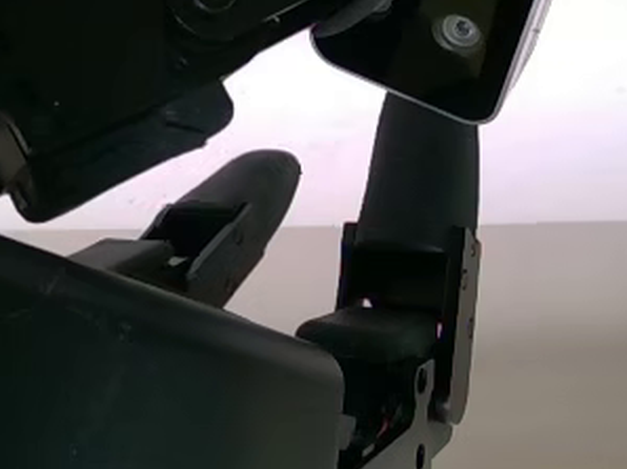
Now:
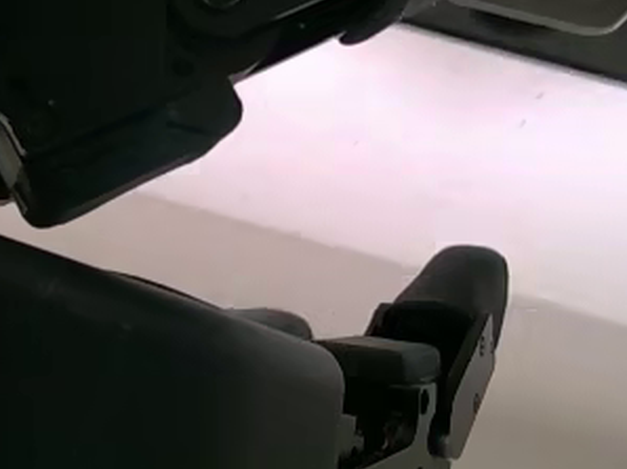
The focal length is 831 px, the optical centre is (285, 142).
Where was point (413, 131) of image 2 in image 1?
[299, 68]
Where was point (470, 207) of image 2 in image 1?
[368, 140]
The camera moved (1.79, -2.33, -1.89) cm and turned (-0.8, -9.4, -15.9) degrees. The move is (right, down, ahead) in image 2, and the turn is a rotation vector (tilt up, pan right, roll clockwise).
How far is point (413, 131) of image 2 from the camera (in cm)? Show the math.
In image 1: (299, 68)
Lens distortion: small
Corrected for the turn = (299, 68) rotated by (0.8, 9.4, 15.9) degrees = (457, 81)
Parallax in y = 81 - 131 = -50 px
Pixels from centre = 81 - 142 = -61 px
Depth = (focal length × move down - pixels from centre × move ahead) / parallax = (831 × (-2.33) - (-61) × (-1.89)) / (-50) = (-1936.23 - 115.29) / (-50) = -2051.52 / (-50) = 41.0 cm
